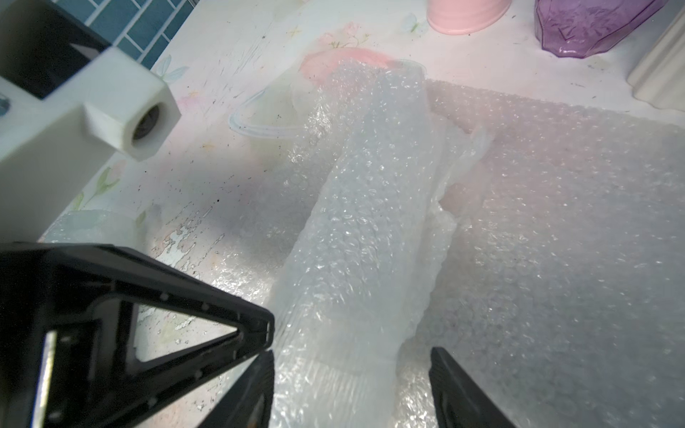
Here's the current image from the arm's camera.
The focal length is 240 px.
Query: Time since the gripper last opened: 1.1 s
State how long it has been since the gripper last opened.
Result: 1.1 s
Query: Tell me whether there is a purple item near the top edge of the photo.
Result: Yes, there is a purple item near the top right.
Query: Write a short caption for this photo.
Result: Gripper over bubble wrap on a table
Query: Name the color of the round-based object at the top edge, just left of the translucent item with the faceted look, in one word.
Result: Pink
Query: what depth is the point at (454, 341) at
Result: It's roughly 175 millimetres from the lens.
